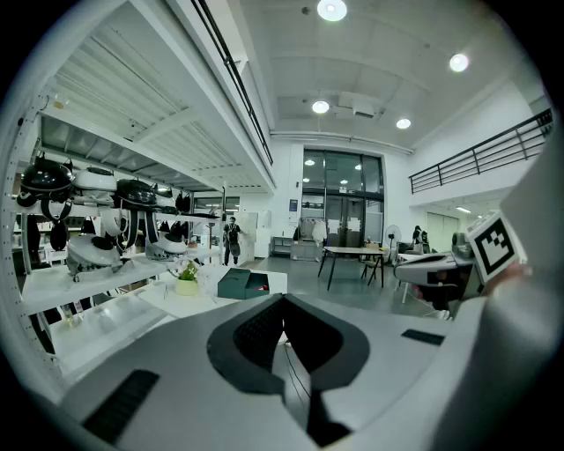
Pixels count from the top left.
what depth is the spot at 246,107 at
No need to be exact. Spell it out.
Two hundred eighteen centimetres
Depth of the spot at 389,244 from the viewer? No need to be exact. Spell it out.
Four hundred fourteen centimetres
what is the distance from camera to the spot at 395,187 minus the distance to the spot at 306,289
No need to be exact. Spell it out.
Two hundred sixteen centimetres
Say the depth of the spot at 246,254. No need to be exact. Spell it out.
Four hundred seventy-three centimetres
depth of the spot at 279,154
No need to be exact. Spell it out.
Five hundred five centimetres
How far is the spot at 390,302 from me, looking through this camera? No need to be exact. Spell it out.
One hundred sixty-nine centimetres
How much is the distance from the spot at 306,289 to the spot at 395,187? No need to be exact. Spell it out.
Five hundred sixty-three centimetres
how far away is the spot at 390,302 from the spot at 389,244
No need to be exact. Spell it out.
Three hundred thirty-one centimetres
